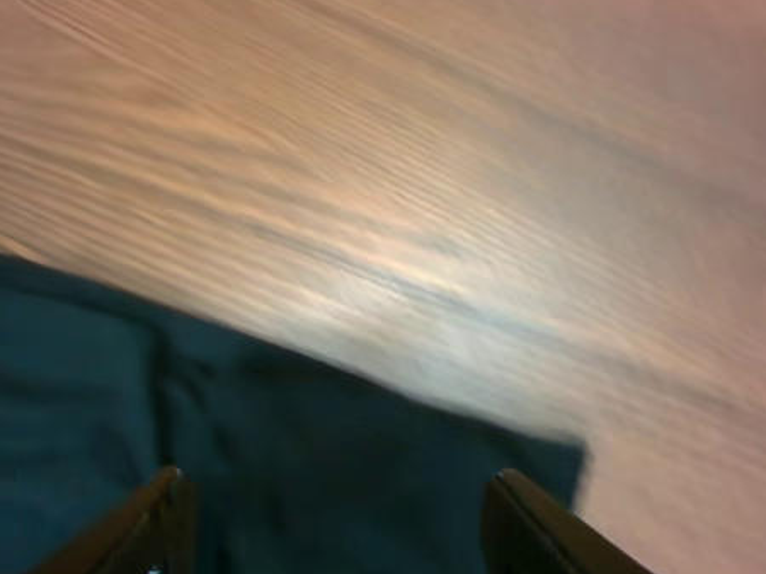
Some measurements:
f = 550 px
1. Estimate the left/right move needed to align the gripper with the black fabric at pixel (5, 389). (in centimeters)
left by 19 cm
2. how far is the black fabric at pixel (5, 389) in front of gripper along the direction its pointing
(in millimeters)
around 186 mm
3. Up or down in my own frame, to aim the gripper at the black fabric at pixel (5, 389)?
down
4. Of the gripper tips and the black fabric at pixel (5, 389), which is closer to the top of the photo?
the black fabric at pixel (5, 389)
